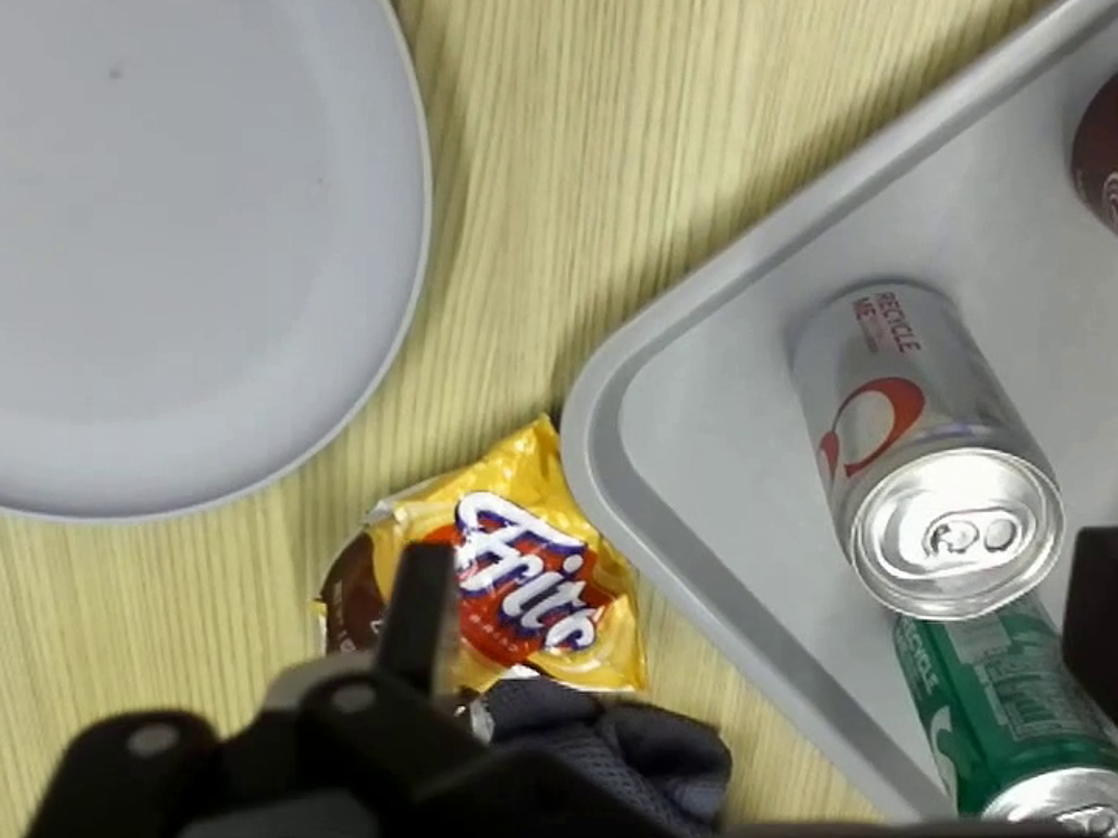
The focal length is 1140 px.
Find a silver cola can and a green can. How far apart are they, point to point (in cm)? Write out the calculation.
Silver cola can: pixel (930, 461), depth: about 27.6 cm
Green can: pixel (1033, 761), depth: about 30.3 cm
Difference across the image: about 8.8 cm
Depth difference = 30.3 - 27.6 = 2.7 cm
Total distance = sqrt(difference across the image^2 + depth difference^2) = sqrt(8.8^2 + 2.7^2) = 9.2 cm
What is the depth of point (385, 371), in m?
0.381
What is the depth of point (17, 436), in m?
0.414
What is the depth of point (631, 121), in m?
0.349
